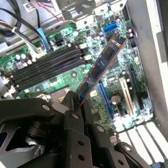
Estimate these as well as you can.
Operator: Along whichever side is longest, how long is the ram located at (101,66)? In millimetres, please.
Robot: 52
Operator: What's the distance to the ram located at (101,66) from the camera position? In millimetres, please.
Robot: 144
